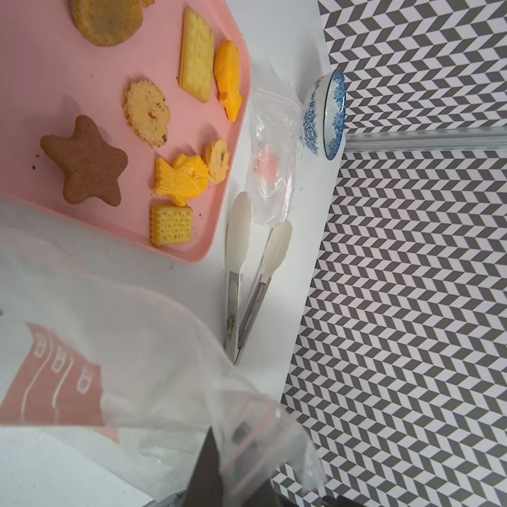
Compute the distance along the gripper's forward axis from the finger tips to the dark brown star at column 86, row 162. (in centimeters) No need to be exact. 14cm
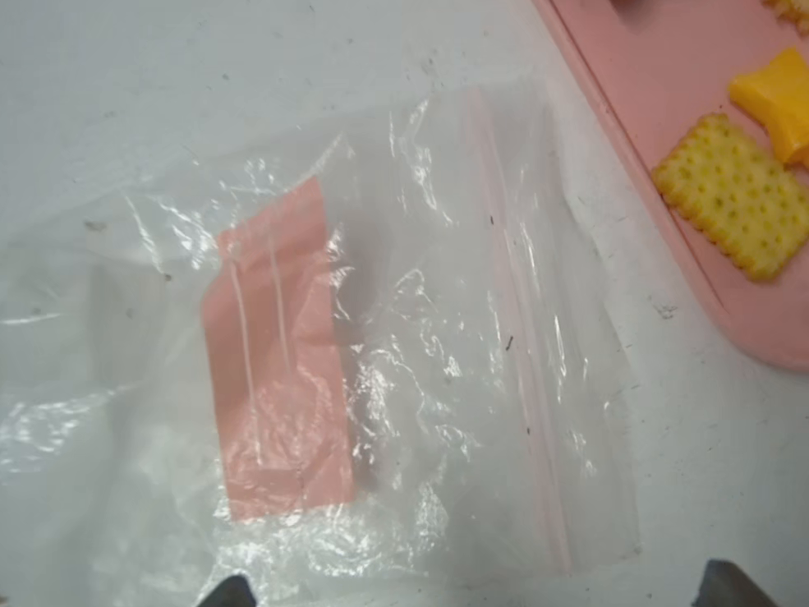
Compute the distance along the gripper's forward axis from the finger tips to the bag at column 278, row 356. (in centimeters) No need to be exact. 8cm
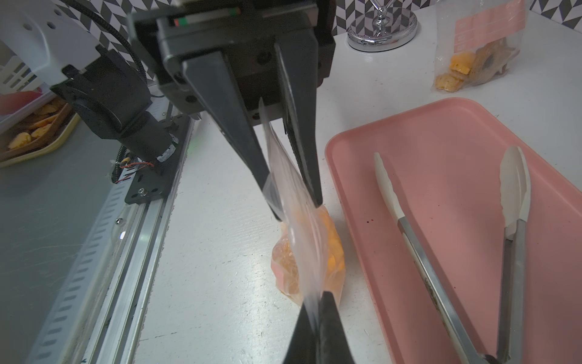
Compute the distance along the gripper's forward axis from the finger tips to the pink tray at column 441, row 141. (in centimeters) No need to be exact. 25cm
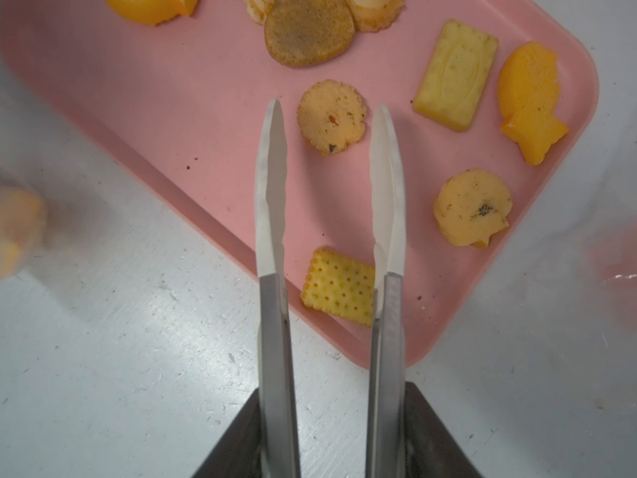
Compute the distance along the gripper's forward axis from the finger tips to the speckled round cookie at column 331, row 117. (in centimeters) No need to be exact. 12cm
